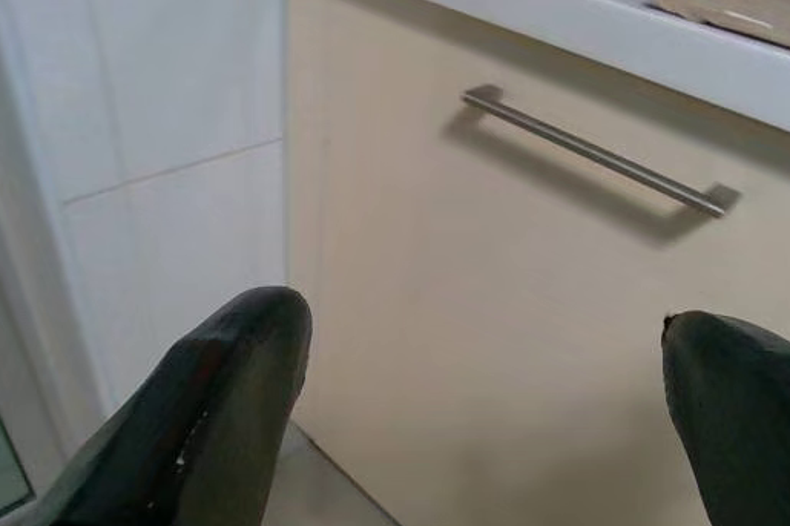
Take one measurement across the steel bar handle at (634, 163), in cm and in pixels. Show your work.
Real size ~ 19.5 cm
Opposite edges: (473, 89), (729, 207)
Apparent size = sqrt((729 - 473)**2 + (207 - 89)**2) = 282 px
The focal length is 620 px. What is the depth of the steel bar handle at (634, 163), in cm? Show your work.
Distance = focal length * real size / apparent size = 620 * 19.5 / 282 = 42.9 cm
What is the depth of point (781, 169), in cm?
34.1
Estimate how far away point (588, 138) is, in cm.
41.0
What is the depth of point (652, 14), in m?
0.35
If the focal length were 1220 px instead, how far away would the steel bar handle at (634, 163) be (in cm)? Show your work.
Distance = focal length * real size / apparent size = 1220 * 19.5 / 282 = 84.4 cm
